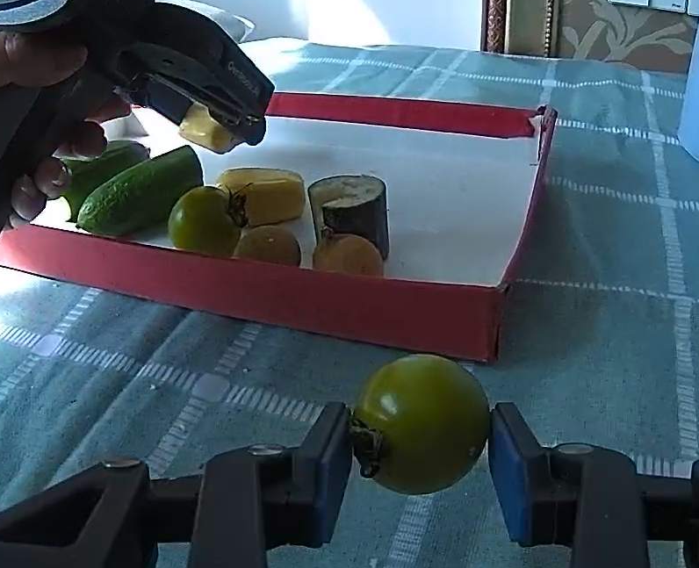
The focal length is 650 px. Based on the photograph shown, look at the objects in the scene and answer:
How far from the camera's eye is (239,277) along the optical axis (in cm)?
26.4

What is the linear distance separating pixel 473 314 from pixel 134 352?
14.1 cm

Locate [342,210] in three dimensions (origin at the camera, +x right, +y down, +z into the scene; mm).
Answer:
(-3, -32, 286)

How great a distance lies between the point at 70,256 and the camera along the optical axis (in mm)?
297

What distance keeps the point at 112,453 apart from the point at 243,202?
0.465ft

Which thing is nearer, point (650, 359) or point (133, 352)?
point (650, 359)

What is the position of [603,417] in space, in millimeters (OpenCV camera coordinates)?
(91, 49, 221)

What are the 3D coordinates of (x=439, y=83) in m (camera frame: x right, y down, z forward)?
(0.075, -0.170, 0.537)

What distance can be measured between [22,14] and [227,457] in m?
0.187

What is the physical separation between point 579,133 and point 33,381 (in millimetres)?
379

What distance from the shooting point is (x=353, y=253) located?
0.894 ft

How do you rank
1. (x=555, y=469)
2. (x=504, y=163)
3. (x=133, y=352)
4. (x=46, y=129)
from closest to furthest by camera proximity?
(x=555, y=469) → (x=46, y=129) → (x=133, y=352) → (x=504, y=163)

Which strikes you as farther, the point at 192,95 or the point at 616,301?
the point at 192,95

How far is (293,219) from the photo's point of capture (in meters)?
0.346

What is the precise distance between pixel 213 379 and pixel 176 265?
53mm

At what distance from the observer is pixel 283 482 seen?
0.094 m

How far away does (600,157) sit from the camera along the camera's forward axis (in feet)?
1.329

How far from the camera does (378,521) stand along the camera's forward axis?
7.68 inches

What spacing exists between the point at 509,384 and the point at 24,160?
207mm

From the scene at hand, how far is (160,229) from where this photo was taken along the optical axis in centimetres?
34.4

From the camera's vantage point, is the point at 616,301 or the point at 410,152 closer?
the point at 616,301

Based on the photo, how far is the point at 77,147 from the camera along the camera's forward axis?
0.268 meters

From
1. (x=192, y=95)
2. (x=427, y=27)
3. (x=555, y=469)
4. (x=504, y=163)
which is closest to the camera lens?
(x=555, y=469)
